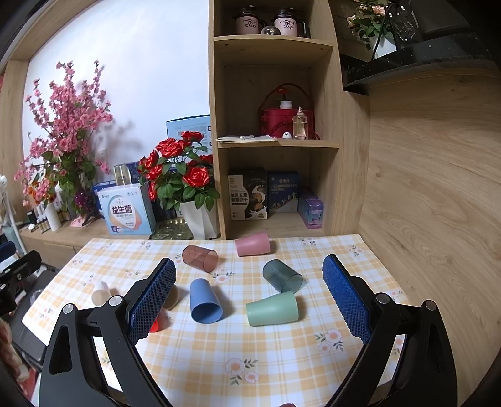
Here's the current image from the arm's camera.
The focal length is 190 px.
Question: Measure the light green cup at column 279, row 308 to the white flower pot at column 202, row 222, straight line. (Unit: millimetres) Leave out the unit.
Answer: 457

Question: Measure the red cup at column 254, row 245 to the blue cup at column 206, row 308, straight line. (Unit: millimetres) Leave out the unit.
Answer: 260

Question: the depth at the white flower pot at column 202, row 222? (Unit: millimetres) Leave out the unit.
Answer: 718

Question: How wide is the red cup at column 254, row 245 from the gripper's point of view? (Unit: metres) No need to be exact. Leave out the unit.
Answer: 0.07

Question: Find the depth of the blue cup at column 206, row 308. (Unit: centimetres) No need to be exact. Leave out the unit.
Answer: 42

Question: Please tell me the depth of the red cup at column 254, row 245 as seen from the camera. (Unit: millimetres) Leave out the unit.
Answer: 608

